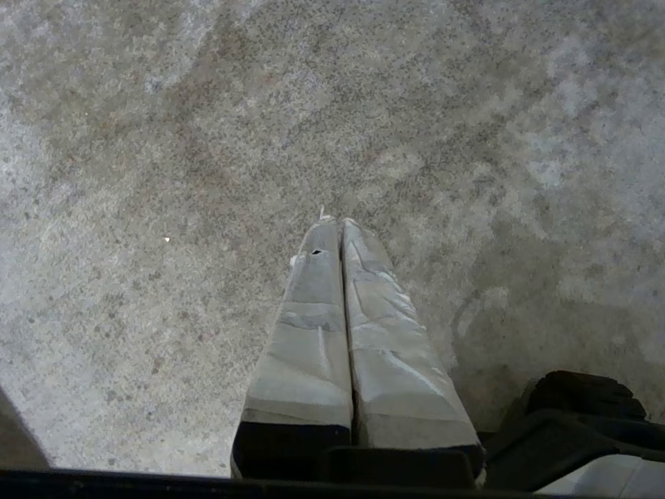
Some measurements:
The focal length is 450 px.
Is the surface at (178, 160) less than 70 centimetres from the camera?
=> Yes.
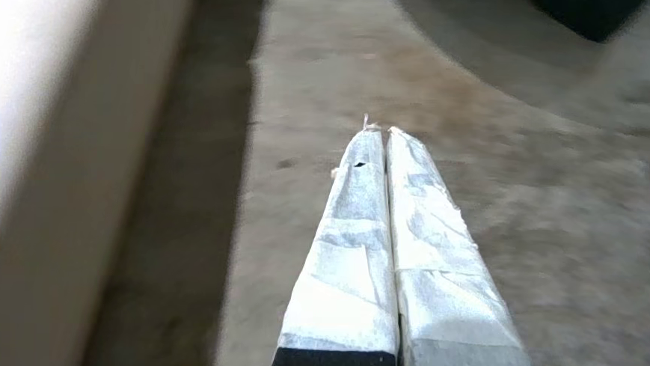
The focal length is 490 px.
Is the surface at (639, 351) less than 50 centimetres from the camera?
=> No.
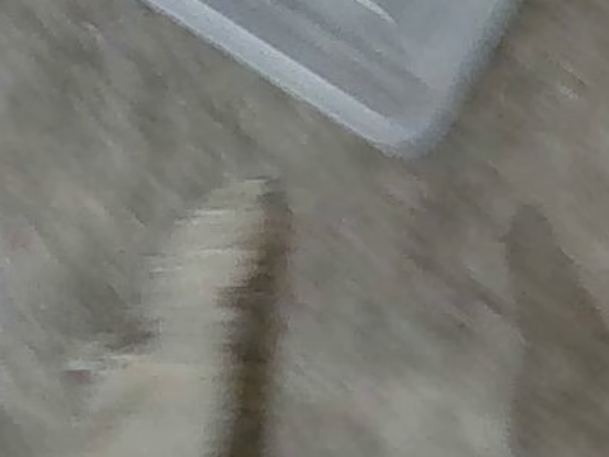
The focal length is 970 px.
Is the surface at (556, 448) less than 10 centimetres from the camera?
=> No.
